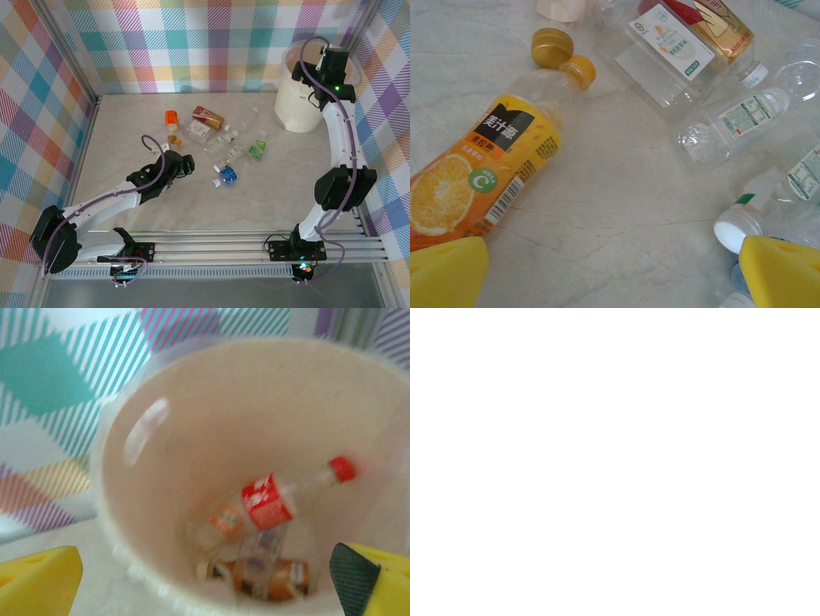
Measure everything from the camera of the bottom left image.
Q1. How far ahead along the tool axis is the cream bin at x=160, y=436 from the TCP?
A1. ~21.0 centimeters

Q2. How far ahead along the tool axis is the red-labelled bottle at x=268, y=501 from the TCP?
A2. ~18.0 centimeters

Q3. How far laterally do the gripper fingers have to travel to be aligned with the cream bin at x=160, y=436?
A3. left 5.1 centimeters

